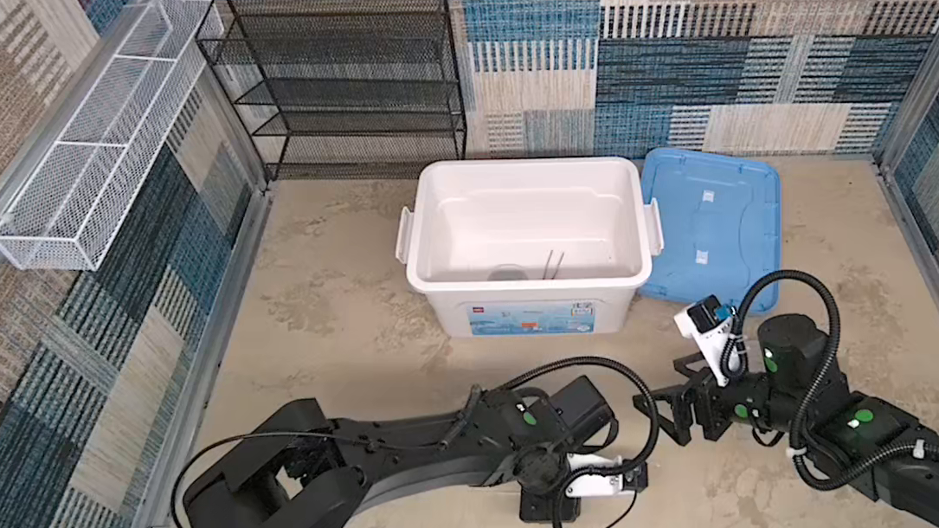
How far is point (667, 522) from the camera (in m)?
0.83
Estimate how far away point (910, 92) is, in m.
1.16
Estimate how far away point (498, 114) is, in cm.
119.4
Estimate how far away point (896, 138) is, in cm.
123.0
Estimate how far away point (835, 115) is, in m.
1.22
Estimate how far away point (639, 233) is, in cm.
91.0
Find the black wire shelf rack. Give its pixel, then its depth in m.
(319, 76), 1.117 m
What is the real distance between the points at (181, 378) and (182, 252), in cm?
19.2
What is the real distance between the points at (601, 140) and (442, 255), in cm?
37.7
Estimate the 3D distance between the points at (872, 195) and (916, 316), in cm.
26.6
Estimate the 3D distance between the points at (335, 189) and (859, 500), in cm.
97.3
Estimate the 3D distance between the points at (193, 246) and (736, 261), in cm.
88.0
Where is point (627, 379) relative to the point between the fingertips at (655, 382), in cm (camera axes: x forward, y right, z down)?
-9.2, -4.5, -2.4
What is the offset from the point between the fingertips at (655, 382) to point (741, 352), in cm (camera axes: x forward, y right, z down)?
-8.8, 8.0, -5.3
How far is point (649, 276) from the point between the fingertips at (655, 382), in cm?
14.0
